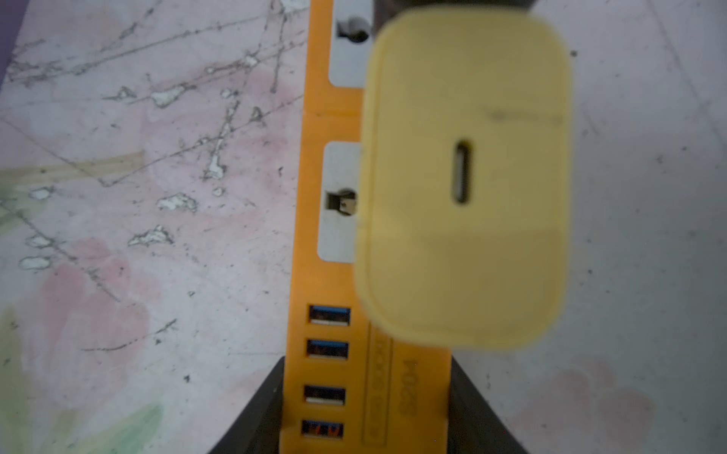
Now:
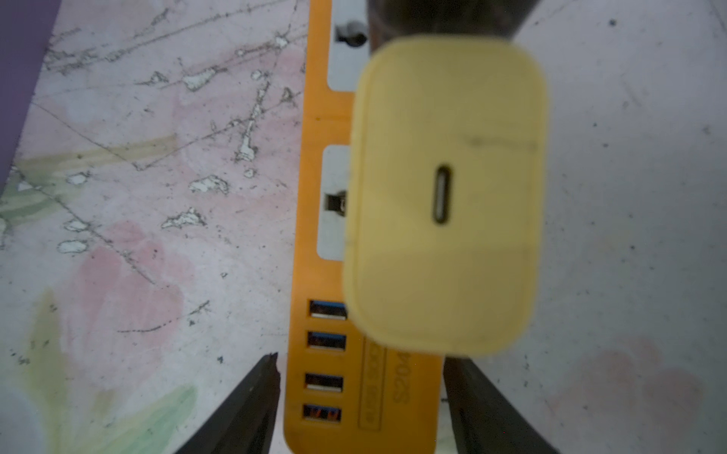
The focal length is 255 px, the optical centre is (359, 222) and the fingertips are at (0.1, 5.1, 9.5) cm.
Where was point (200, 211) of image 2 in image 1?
[168, 229]
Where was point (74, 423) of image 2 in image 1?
[35, 443]
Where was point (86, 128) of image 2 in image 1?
[50, 142]
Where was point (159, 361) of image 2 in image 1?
[124, 380]
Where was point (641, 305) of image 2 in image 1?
[598, 327]
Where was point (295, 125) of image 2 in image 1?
[264, 145]
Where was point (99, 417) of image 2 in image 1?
[61, 437]
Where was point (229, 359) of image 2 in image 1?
[196, 378]
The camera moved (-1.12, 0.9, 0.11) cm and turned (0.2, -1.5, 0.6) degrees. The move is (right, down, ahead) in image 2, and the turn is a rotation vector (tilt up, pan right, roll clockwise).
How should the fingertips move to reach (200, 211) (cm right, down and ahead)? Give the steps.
In image 1: (168, 229)
Lens distortion: small
Without the rotation = (168, 229) rotated by (-0.2, 1.5, -0.6) degrees = (178, 232)
Parallax in x = 178 − 200 = -22 px
Pixels from centre = 178 − 359 = -181 px
Depth = (focal length × move right − pixels from centre × move ahead) / parallax = (255 × (-1.12) − (-181) × 0.11) / (-22) = (-285.6 − (-19.91)) / (-22) = -265.69 / (-22) = 12.1 cm
Right of the camera = (x − centre x) × depth / focal length = (200 − 359) × 12.1 / 255 = -7.5 cm
Down from the camera = (y − centre y) × depth / focal length = (211 − 222) × 12.1 / 255 = -0.5 cm
From the fingertips = (right, down, depth) − fingertips = (-7.5, -0.5, 12.1) − (0.1, 5.1, 9.5) = (-7.6, -5.6, 2.6) cm
Between the fingers? no
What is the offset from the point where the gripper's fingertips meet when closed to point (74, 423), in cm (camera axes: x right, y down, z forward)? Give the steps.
In image 1: (35, 443)
Lens distortion: small
Without the rotation = (35, 443) rotated by (-0.2, 1.5, -0.6) degrees = (53, 441)
Parallax in x = 53 − 74 = -21 px
Pixels from centre = 53 − 359 = -306 px
Depth = (focal length × move right − pixels from centre × move ahead) / parallax = (255 × (-1.12) − (-306) × 0.11) / (-21) = (-285.6 − (-33.66)) / (-21) = -251.94 / (-21) = 12.0 cm
Right of the camera ≈ -13.5 cm
Down from the camera ≈ 8.8 cm
From the fingertips = (right, down, depth) − fingertips = (-13.5, 8.8, 12.0) − (0.1, 5.1, 9.5) = (-13.6, 3.7, 2.5) cm
Between the fingers? no
